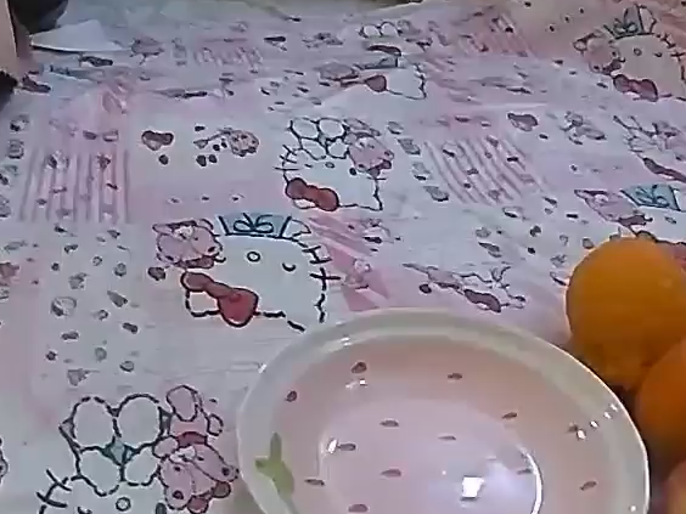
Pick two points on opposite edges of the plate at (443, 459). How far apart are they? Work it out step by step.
Physical span ≈ 19.8 cm
Opposite edges: (239, 419), (647, 505)
Apparent span = sqrt((647 - 239)^2 + (505 - 419)^2) = 417 px
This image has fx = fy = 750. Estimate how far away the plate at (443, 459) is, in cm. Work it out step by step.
Depth = focal length * physical span / apparent span = 750 * 19.8 / 417 = 35.6 cm
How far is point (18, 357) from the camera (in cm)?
39.5
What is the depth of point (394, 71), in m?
0.743
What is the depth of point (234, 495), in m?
0.335
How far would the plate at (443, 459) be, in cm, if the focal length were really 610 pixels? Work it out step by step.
Depth = focal length * physical span / apparent span = 610 * 19.8 / 417 = 29.0 cm
